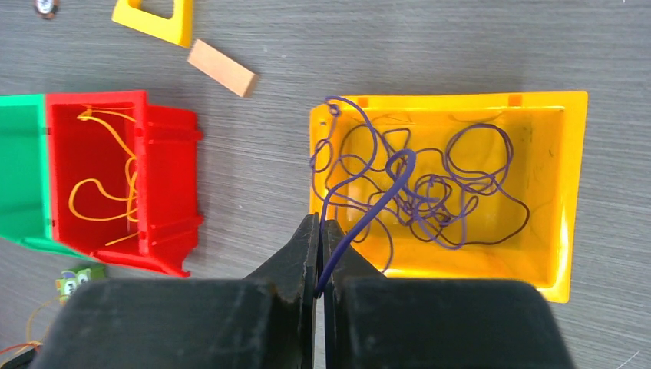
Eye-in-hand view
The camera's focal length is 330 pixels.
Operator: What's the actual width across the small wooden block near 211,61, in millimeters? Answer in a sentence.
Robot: The physical width of the small wooden block near 211,61 comes out to 25 mm.
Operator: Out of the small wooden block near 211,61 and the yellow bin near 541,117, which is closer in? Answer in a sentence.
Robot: Of the small wooden block near 211,61 and the yellow bin near 541,117, the lower depth value goes to the yellow bin.
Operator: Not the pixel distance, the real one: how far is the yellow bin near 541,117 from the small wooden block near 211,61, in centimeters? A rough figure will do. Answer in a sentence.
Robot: The actual distance between the yellow bin near 541,117 and the small wooden block near 211,61 is close to 28 cm.
